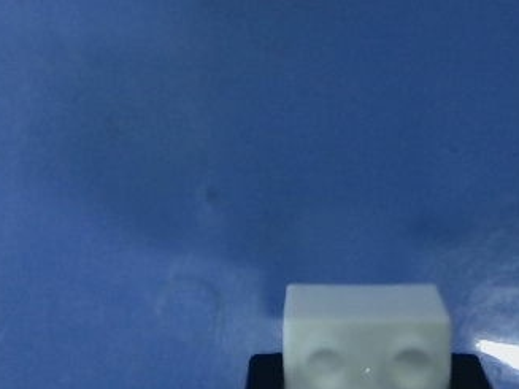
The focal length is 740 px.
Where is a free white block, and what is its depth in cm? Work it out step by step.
Position in the image: (367, 346)
Edges: (284, 378), (448, 378)
Span in pixels = 448 - 284 = 164 px
Actual span ≈ 3.1 cm
Depth = focal length × actual span / span in pixels = 740 × 3.1 / 164 = 14.0 cm
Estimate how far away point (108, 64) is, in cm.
18.6
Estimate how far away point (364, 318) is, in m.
0.140
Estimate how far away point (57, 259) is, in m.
0.192
